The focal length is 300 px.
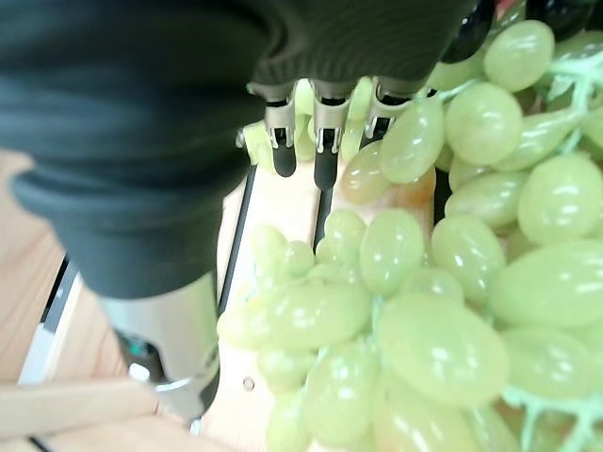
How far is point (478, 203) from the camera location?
111 mm

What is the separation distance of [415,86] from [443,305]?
65mm

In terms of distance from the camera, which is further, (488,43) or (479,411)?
(488,43)

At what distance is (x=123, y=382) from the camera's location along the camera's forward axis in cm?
18.9

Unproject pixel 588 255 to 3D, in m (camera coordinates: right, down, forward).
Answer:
(0.075, 0.004, 0.074)

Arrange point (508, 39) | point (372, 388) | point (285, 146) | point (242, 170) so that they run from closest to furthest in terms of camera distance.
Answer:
point (242, 170)
point (372, 388)
point (508, 39)
point (285, 146)

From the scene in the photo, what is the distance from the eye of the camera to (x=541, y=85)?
109mm

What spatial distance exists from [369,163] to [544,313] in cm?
8.0

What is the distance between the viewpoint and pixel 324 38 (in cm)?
5.8

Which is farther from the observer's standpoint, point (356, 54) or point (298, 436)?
point (298, 436)

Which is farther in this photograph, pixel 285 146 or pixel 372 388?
pixel 285 146

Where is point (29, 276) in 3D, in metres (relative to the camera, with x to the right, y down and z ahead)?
(-0.143, 0.020, 0.166)

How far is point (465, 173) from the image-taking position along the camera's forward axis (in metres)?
0.117

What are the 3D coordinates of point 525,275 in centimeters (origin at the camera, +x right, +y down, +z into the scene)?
(6.5, 1.0, 8.2)

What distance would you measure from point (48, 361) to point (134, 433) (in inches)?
2.59

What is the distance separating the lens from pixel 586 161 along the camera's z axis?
0.291 ft

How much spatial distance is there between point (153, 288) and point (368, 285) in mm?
62

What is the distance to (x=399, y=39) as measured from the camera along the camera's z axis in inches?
2.46

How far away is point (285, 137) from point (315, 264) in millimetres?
69

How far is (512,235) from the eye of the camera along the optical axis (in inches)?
4.21

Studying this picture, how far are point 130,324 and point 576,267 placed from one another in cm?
10.7

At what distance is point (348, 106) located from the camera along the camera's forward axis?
0.125 m

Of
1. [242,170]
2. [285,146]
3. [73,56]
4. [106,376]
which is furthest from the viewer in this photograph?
[106,376]
